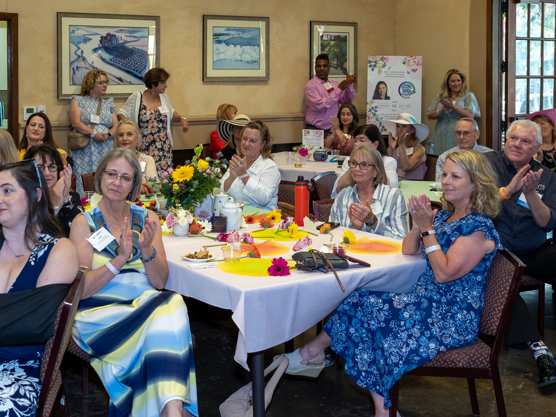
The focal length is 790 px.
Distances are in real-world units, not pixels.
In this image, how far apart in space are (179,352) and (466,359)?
1181 mm

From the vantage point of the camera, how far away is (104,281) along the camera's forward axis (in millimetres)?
3237

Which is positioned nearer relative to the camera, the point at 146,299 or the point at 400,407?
the point at 146,299

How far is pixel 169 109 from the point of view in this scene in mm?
8286

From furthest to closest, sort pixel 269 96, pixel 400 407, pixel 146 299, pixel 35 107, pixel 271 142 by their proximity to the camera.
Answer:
1. pixel 269 96
2. pixel 35 107
3. pixel 271 142
4. pixel 400 407
5. pixel 146 299

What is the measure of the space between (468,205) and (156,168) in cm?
402

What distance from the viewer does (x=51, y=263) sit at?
2831 millimetres

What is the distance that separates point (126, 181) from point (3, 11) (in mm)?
5318

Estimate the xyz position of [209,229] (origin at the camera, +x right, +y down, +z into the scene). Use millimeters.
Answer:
(-371, 111, 4234)

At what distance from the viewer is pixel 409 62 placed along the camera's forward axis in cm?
1017

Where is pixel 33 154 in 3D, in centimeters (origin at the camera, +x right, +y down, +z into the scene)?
(-141, -31, 449)

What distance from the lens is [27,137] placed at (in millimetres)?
5530

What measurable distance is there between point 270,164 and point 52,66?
405cm

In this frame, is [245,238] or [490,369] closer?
[490,369]

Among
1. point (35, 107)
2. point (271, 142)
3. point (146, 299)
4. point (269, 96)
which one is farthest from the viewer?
point (269, 96)

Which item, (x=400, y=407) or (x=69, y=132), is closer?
(x=400, y=407)

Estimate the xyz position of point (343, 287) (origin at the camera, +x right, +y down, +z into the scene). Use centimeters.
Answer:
(27, 33, 328)

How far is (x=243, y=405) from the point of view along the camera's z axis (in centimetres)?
355

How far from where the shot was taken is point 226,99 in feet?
31.5

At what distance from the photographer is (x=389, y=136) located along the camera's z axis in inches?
281

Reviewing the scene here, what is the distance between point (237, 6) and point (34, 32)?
2554 millimetres

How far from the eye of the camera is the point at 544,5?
31.7 feet

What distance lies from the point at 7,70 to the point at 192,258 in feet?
17.7
